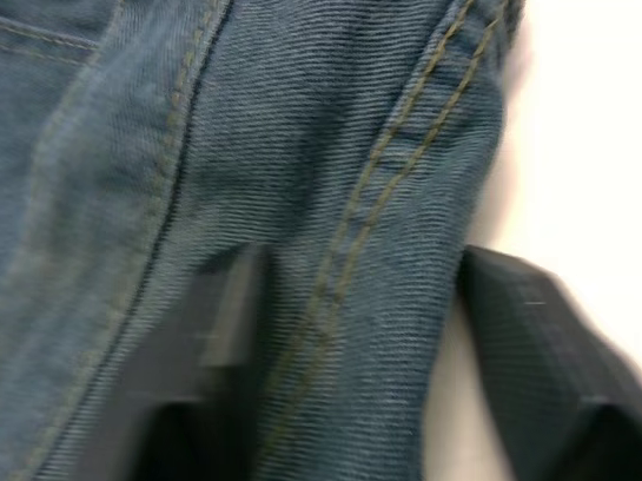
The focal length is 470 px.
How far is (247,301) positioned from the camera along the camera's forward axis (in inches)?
2.86

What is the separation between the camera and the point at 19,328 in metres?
0.100

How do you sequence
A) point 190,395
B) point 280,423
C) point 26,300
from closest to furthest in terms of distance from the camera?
point 190,395 → point 280,423 → point 26,300

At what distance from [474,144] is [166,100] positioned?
0.063 metres

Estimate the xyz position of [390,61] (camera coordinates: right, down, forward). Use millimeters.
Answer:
(13, -35, 91)

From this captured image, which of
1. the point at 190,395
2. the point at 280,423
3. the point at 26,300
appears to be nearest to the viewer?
the point at 190,395

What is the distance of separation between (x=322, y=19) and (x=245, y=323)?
2.34 inches

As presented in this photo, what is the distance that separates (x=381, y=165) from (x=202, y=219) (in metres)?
0.038

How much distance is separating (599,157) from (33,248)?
0.125 m

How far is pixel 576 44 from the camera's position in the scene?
0.107 m

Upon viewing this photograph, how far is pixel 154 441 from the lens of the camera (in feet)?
0.177

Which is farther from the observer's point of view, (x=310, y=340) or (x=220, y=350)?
(x=310, y=340)

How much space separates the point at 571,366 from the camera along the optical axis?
5.9cm

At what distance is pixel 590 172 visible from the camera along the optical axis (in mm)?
96

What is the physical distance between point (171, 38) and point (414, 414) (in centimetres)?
9.0

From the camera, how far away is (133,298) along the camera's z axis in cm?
9.4

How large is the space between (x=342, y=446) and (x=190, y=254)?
0.047 metres

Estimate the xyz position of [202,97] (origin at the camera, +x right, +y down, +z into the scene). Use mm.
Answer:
(-24, -29, 95)

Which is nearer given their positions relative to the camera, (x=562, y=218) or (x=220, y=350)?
(x=220, y=350)

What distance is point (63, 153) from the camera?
104mm

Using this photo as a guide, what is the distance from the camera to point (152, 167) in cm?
9.9

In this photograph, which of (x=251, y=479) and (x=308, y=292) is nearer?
(x=251, y=479)

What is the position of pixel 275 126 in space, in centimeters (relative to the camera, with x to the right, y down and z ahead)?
(-0.9, -2.2, 9.2)
